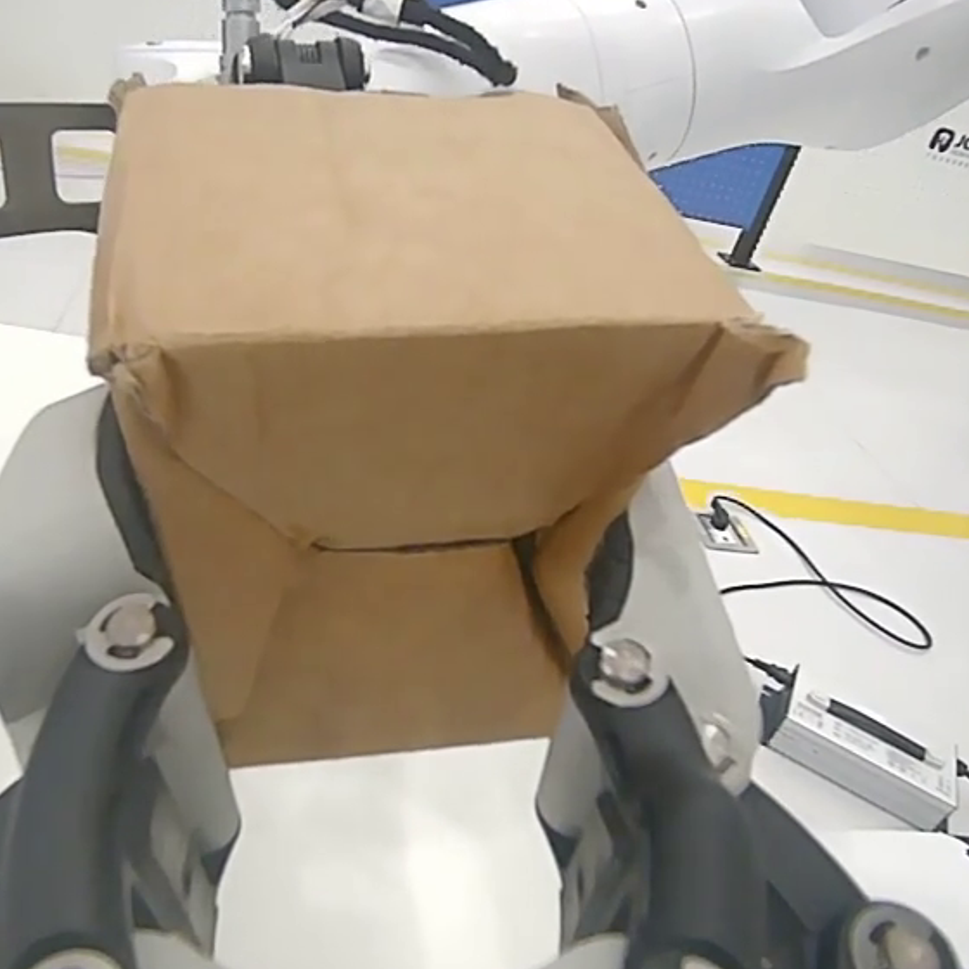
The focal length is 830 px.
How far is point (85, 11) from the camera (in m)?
2.575
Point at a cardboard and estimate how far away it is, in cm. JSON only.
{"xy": [402, 346], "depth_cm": 8.8}
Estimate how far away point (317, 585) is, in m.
0.127
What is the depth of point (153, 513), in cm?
10.1
